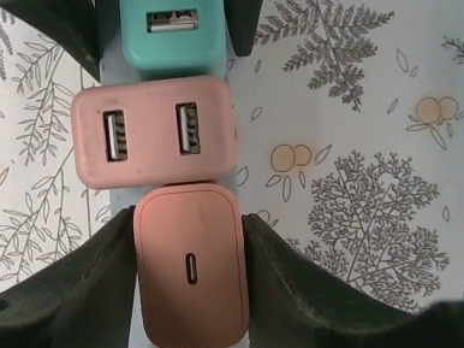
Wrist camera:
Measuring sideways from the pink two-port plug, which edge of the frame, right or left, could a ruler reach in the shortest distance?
Left

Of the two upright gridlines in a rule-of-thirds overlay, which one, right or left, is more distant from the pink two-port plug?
Right

